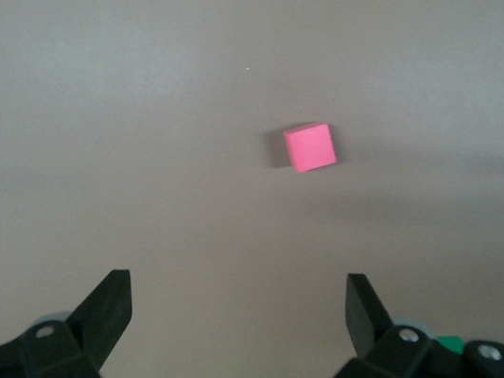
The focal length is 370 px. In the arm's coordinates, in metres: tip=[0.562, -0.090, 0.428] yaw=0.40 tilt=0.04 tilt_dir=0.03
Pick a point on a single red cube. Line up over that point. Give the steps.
Single red cube: pixel (309, 147)
Going straight down, the gripper lands at: (245, 166)
Error right in the picture ≈ 0.096 m
Error up in the picture ≈ 0.032 m
Picture right, in the arm's axes = (cos(yaw), sin(yaw)) = (cos(0.40), sin(0.40)) = (0.921, 0.389)
Picture up, in the arm's axes = (-sin(yaw), cos(yaw)) = (-0.389, 0.921)
Move = error right * picture right + error up * picture up = 0.096 * (0.921, 0.389) + 0.032 * (-0.389, 0.921) = (0.076, 0.067) m
Goal = tip + move = (0.562, -0.090) + (0.076, 0.067) = (0.638, -0.023) m
Length of the move = sqrt(0.076^2 + 0.067^2) = 0.101 m
Already lined up (within 0.02 m)? 0.101 >= 0.02, so no
